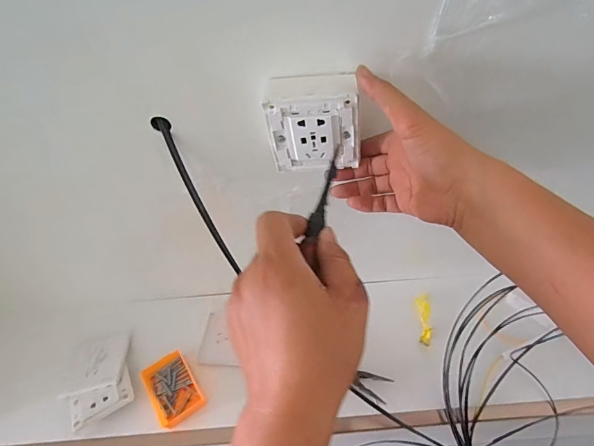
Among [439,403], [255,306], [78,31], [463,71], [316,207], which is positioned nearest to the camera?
[255,306]

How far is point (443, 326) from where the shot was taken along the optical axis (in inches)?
23.58

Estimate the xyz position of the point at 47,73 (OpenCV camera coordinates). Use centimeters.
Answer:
(-51.6, -31.1, 88.1)

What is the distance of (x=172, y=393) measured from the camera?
60.2 centimetres

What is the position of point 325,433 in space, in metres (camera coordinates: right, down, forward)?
(0.017, 0.118, 0.221)

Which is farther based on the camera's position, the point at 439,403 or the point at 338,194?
the point at 439,403

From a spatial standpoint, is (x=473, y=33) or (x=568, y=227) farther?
(x=473, y=33)

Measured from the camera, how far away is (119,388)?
603mm

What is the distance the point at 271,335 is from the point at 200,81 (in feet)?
1.136

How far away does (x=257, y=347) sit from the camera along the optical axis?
244 mm

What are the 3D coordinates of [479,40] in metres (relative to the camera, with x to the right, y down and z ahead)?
(0.156, -0.155, 0.321)

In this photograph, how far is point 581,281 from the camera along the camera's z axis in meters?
0.245

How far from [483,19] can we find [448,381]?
446 millimetres

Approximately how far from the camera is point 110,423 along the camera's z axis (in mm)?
591

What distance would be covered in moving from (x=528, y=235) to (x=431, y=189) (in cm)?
8.0

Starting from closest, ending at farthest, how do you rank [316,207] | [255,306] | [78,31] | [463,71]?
1. [255,306]
2. [316,207]
3. [463,71]
4. [78,31]

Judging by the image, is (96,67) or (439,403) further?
(96,67)

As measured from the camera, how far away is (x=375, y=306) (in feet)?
2.041

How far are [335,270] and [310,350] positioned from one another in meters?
0.057

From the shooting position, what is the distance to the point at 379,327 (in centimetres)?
60.8

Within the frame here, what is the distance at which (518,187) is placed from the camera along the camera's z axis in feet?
0.897

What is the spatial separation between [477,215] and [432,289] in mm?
370

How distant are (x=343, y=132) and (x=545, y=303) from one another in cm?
21.9
